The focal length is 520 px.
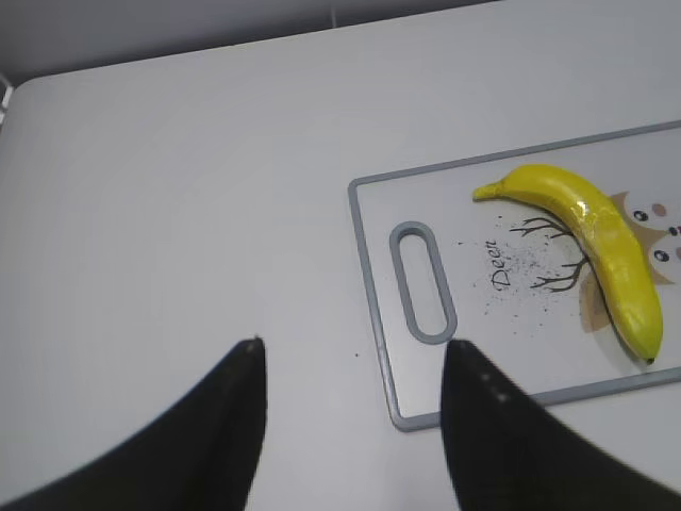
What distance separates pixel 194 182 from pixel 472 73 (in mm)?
306

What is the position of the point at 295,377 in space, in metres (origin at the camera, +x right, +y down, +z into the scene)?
(-0.039, 0.109, 0.415)

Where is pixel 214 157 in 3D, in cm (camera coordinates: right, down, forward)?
(-13.1, -8.3, 52.8)

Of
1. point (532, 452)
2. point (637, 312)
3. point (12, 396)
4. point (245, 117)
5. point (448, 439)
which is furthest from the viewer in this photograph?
point (245, 117)

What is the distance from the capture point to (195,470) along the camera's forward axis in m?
0.07

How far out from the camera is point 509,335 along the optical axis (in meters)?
0.41

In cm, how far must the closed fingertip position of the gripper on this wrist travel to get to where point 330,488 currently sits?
29.4

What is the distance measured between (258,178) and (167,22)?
0.23 meters

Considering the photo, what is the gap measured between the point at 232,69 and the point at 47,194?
0.23 m

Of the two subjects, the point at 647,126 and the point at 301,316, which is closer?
the point at 301,316

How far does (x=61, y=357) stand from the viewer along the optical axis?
0.44 meters

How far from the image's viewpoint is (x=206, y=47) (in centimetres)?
62.7

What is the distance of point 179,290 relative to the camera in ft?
1.51

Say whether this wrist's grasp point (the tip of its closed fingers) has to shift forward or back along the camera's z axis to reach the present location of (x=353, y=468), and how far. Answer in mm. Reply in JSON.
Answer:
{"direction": "forward", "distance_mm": 260}

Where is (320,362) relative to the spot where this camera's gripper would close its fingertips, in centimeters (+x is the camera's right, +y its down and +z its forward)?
(-2.1, 6.6, 29.8)

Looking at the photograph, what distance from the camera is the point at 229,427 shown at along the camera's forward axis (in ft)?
0.29

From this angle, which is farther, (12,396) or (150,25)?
(150,25)

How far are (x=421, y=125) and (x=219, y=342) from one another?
11.11 inches

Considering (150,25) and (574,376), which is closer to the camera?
(574,376)

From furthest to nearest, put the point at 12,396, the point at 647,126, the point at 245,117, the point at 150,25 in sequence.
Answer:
1. the point at 150,25
2. the point at 245,117
3. the point at 647,126
4. the point at 12,396

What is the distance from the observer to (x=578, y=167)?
47.2 cm

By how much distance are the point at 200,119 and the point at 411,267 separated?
279 millimetres

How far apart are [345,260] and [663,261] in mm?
258

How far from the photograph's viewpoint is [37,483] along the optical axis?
39.6 centimetres

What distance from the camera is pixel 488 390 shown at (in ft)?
0.30

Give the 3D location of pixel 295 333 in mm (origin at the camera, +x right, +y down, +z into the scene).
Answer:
(-40, 78, 432)

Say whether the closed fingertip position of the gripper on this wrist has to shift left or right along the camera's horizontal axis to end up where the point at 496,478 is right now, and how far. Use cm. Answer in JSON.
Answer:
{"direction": "right", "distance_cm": 2.2}
